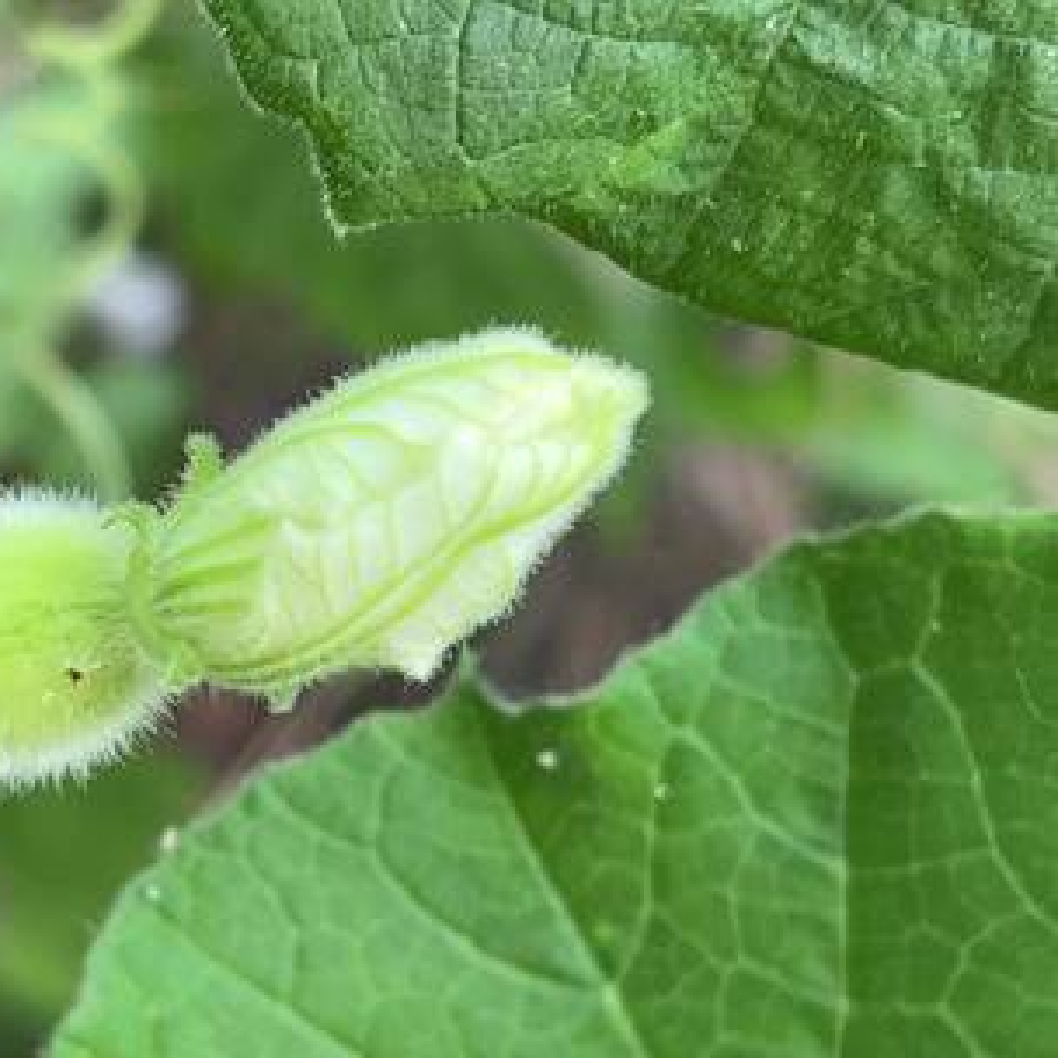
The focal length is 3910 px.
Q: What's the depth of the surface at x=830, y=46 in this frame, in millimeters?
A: Roughly 274 mm.
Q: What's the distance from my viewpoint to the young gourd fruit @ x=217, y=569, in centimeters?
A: The camera is 27.8 cm from the young gourd fruit @ x=217, y=569.
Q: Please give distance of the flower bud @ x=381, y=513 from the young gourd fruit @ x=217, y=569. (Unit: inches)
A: Around 0.6 in.
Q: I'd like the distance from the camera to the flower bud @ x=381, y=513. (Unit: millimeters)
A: Roughly 271 mm from the viewpoint.
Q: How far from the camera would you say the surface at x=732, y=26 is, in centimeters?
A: It's 27.3 cm away.
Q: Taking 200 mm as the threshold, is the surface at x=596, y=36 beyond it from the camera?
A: yes
